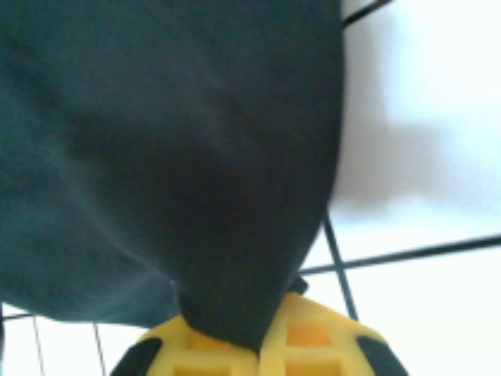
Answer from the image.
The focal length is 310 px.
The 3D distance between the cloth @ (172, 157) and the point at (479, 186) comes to 124 millimeters.
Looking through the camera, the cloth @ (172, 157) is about 145 millimeters away.
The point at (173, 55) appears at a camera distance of 155 millimeters.
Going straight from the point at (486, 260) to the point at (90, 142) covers 189 millimeters.
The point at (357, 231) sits 131 millimeters from the camera.
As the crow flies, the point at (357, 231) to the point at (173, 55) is 123 millimeters.
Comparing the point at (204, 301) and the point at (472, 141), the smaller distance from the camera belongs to the point at (204, 301).
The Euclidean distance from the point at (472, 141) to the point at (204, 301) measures 106 millimeters.
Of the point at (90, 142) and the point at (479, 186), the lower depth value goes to the point at (479, 186).
